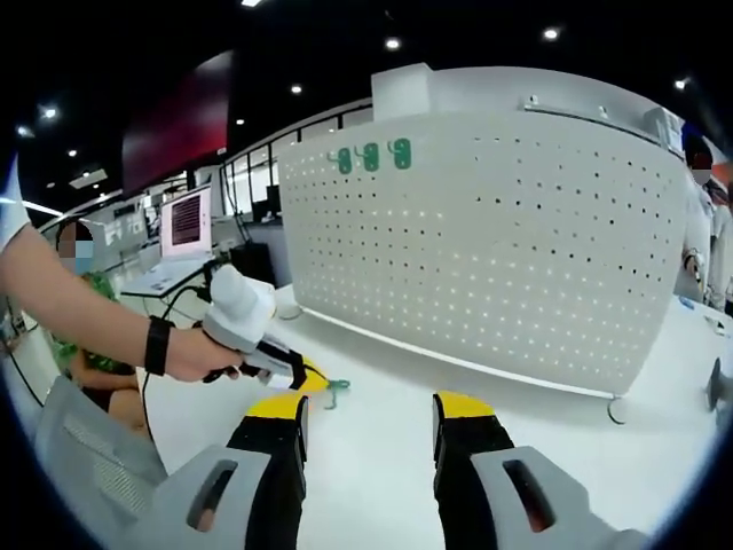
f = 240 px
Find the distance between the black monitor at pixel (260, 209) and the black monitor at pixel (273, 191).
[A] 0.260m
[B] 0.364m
[A] 0.260m
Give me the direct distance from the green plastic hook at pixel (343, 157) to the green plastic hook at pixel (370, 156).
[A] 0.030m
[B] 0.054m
[B] 0.054m
